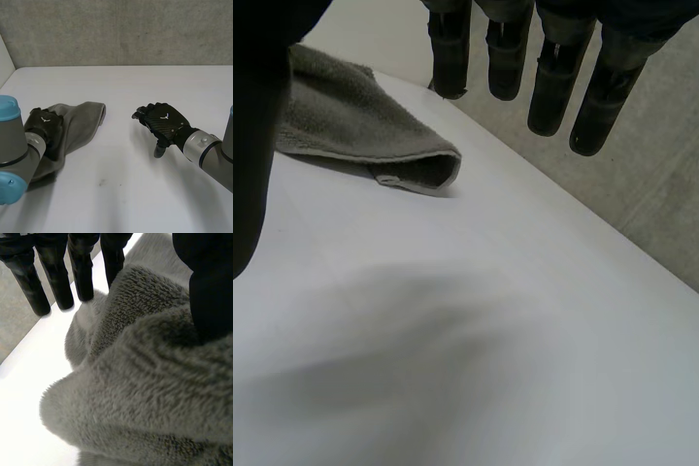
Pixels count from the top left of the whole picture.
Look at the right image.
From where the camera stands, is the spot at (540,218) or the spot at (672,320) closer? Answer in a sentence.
The spot at (672,320) sits closer.

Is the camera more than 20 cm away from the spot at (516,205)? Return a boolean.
True

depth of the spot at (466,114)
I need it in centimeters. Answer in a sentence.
I'd say 87.5 cm.

